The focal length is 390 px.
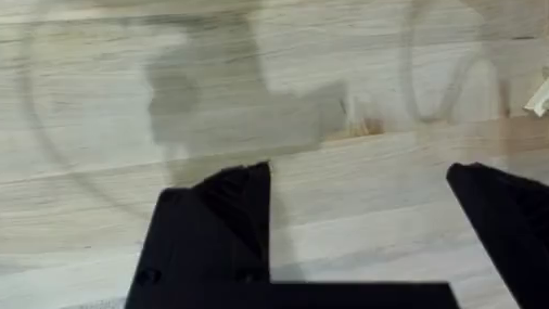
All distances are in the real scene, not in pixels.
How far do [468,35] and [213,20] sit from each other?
0.28 m

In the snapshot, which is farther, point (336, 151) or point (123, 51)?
point (336, 151)

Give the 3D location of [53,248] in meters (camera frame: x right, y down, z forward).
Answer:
(-0.215, 0.092, 0.385)

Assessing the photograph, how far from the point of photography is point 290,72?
39.5 cm

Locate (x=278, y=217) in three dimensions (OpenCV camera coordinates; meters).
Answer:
(0.004, 0.068, 0.432)

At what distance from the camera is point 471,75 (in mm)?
443

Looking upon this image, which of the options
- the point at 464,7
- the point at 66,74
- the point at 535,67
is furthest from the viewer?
the point at 535,67

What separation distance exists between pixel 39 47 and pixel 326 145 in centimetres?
28.6

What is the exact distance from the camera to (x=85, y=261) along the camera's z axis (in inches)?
15.56

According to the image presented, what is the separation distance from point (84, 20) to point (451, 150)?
1.340 feet

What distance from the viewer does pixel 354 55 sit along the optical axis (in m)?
0.41

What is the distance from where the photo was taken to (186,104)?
38.0 cm

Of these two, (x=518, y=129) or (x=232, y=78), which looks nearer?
(x=232, y=78)

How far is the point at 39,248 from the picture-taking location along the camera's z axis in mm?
382

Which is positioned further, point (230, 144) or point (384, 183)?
point (384, 183)

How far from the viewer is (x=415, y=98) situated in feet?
1.43

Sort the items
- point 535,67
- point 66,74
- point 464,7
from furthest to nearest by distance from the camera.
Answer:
1. point 535,67
2. point 464,7
3. point 66,74

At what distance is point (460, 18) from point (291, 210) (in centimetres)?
27.6

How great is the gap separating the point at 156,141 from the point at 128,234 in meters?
0.10

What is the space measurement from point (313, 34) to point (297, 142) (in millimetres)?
111

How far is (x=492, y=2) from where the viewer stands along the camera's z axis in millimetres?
427

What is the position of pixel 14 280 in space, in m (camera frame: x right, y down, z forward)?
(-0.252, 0.122, 0.384)

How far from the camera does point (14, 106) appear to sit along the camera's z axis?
347 millimetres
